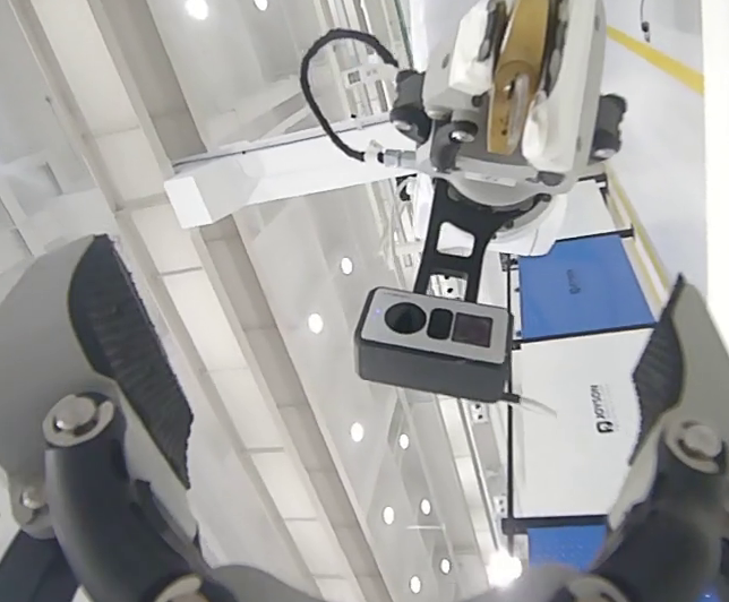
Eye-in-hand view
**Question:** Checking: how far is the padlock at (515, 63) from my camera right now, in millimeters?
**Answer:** 137 millimeters

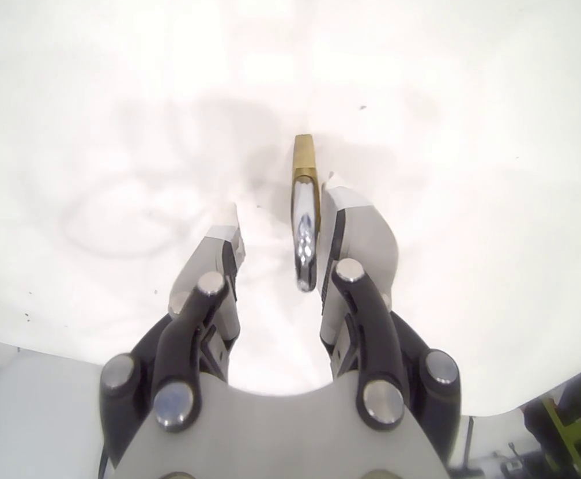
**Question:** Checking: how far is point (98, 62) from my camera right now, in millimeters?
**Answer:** 105 millimeters

